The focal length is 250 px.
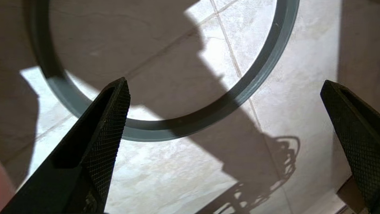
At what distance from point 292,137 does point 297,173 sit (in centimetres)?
19.7

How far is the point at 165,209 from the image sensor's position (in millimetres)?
441

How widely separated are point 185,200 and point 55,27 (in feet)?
1.152

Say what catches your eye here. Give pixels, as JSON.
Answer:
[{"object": "hoop", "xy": [271, 58]}]

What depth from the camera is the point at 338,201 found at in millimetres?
1151

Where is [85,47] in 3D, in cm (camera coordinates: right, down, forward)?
(-8.7, -5.0, 21.8)

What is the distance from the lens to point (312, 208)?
3.183 ft

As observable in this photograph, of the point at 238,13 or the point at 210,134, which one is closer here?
the point at 238,13

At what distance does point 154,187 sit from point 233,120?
154 millimetres

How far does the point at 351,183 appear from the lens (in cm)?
97.7

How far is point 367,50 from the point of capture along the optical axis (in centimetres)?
43.8

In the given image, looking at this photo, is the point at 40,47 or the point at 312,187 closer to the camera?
the point at 40,47

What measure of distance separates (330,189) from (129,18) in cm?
101.5

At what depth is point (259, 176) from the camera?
0.543 metres

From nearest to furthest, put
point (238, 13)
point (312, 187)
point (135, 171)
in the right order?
point (238, 13) → point (135, 171) → point (312, 187)

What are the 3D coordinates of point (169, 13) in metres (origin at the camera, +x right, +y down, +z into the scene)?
(-0.019, -0.085, 0.231)

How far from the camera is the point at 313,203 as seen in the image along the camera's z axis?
932 millimetres

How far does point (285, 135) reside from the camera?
48.6 centimetres
